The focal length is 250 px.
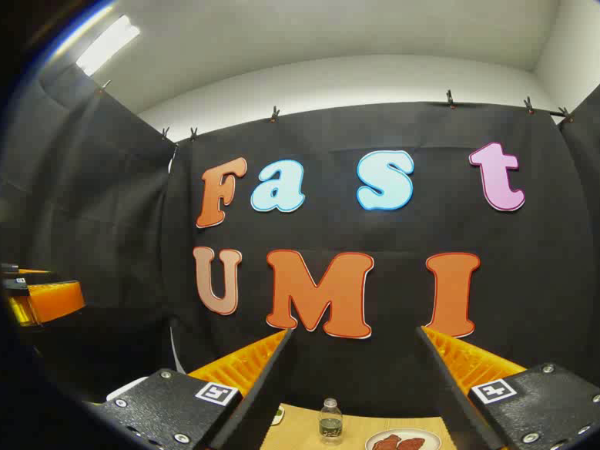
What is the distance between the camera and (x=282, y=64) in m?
2.143

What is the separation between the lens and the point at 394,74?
5.560 ft

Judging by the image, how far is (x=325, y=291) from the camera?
73.5 cm

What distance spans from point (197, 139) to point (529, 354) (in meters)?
1.781

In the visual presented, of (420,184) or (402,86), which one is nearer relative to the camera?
(420,184)

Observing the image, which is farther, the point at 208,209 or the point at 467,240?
the point at 208,209

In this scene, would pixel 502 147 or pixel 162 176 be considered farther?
pixel 162 176

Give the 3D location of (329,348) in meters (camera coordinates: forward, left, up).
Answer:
(0.694, -0.073, -0.448)

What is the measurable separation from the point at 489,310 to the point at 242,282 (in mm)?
827

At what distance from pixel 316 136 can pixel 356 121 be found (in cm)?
17.7

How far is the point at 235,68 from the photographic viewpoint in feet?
7.038

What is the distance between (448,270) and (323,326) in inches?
16.88

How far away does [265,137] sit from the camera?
101.3 cm

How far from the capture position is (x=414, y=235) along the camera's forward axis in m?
0.674

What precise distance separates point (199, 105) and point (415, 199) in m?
2.645

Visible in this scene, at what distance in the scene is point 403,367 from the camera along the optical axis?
1.918 feet

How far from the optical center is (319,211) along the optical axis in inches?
32.06

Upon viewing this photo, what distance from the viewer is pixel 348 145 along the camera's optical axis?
855 mm

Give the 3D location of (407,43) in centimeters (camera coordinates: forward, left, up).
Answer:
(163.9, -91.8, 207.5)

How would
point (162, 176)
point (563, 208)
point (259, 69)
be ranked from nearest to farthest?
point (563, 208) → point (162, 176) → point (259, 69)

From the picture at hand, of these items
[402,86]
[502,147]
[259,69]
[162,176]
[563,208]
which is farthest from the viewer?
[259,69]

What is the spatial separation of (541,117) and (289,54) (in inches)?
92.14

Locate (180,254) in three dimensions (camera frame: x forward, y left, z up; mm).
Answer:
(970, 523, -142)
